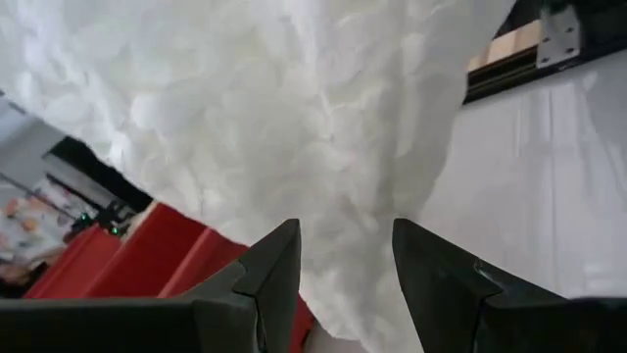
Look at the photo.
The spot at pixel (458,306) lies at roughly 0.065 m from the camera.
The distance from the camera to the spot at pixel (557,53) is 0.445 m.
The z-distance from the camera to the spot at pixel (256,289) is 0.061 m.
